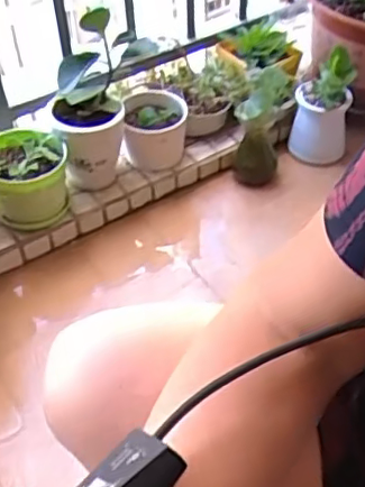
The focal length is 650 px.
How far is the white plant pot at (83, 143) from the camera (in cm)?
109.5
